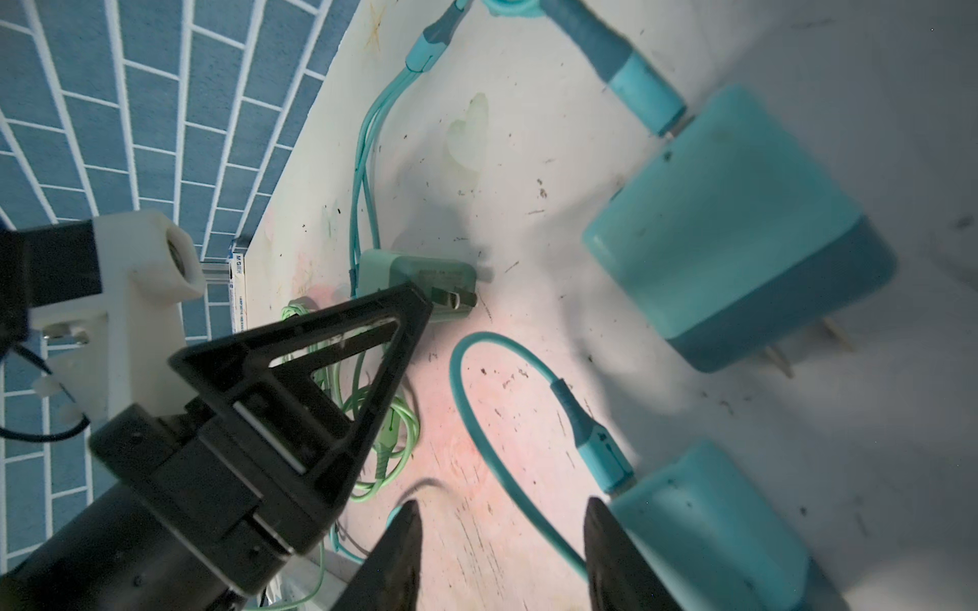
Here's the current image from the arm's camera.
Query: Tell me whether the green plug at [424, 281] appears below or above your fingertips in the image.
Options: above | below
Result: above
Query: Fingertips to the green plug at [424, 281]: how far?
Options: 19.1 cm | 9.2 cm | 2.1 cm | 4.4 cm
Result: 9.2 cm
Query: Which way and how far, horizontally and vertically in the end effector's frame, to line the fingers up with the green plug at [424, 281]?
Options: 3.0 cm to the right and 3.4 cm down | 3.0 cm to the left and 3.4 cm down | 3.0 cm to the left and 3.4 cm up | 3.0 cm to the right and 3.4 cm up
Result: 3.0 cm to the left and 3.4 cm up
